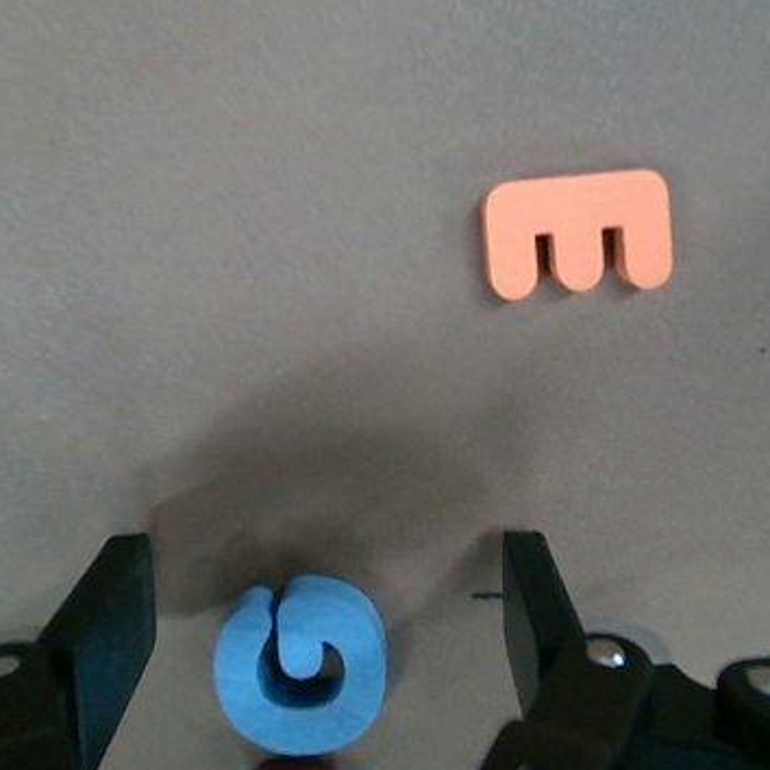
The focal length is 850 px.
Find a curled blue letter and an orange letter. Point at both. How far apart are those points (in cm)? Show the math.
Curled blue letter: at (301, 668), depth ≈ 15.1 cm
Orange letter: at (577, 231), depth ≈ 14.4 cm
Offset across the image ≈ 9.2 cm
Depth offset = 15.1 - 14.4 = 0.7 cm
Total distance = sqrt(offset across the image^2 + depth offset^2) = sqrt(9.2^2 + 0.7^2) = 9.2 cm
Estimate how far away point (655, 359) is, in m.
0.153
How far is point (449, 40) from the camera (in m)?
0.148
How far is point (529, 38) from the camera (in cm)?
14.8
